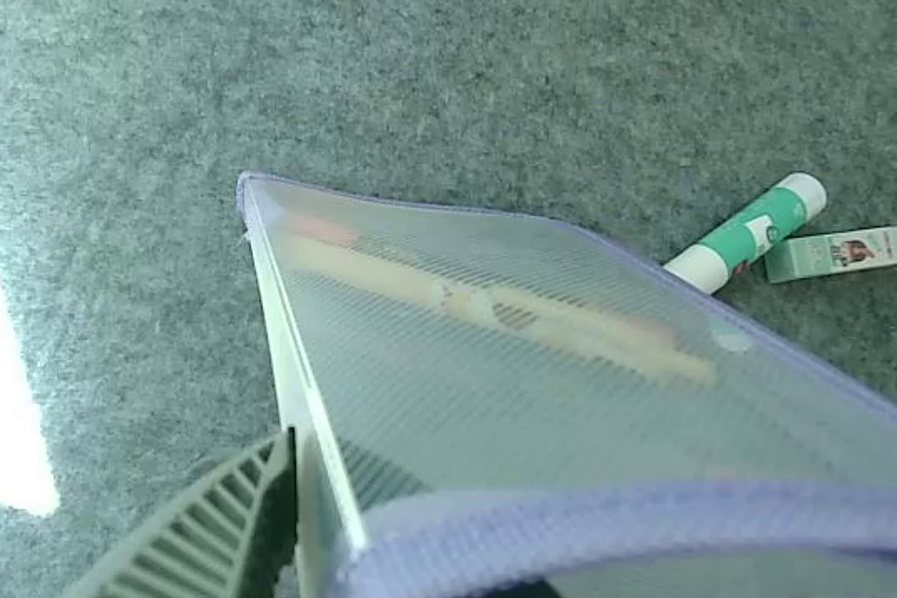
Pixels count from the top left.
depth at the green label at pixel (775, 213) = 0.31 m
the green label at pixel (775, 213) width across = 0.02 m
